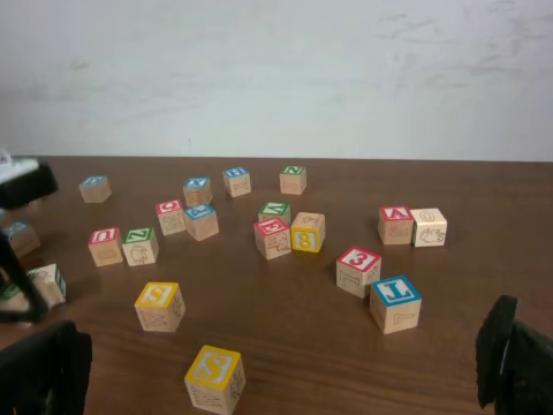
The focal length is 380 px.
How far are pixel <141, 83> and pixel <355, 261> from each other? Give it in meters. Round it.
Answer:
0.50 meters
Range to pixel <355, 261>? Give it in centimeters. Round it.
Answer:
34 centimeters
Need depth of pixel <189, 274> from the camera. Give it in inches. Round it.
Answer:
15 inches
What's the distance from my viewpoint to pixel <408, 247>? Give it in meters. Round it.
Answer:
0.40 meters
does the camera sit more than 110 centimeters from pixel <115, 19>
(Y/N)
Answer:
N
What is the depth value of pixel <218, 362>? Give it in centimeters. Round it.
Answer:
26 centimeters
